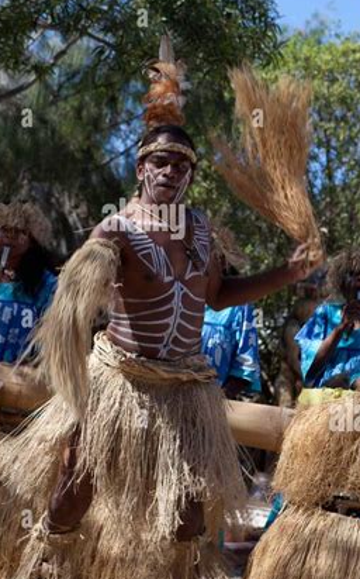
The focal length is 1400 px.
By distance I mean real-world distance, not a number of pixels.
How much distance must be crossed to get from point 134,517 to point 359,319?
219cm

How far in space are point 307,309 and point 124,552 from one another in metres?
7.67

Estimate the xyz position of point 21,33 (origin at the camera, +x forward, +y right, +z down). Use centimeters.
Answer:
(884, -101, -163)

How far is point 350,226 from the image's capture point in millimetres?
18049

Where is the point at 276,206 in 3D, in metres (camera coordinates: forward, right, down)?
(5.07, 0.35, -0.30)

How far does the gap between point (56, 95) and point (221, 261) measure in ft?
26.9

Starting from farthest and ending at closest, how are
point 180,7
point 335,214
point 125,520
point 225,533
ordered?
point 335,214 > point 180,7 > point 225,533 > point 125,520

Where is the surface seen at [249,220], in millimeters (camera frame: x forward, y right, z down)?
(17106, 852, -844)

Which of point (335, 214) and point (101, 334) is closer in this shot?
point (101, 334)

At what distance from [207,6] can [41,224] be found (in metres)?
4.32

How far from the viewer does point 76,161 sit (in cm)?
1393

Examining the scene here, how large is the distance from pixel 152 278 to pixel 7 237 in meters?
1.90

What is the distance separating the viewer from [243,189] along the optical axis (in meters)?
5.22

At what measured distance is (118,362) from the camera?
15.9ft

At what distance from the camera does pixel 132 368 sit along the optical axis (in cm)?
482

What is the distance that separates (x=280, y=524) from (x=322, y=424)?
44 centimetres

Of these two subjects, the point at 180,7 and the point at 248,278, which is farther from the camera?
the point at 180,7

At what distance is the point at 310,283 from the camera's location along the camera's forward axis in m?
9.20

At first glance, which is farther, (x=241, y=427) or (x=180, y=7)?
(x=180, y=7)

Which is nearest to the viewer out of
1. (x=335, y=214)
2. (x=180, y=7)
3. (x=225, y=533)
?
(x=225, y=533)

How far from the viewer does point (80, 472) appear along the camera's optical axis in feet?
15.8

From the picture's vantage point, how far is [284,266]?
4.91 m

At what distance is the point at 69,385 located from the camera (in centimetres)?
464
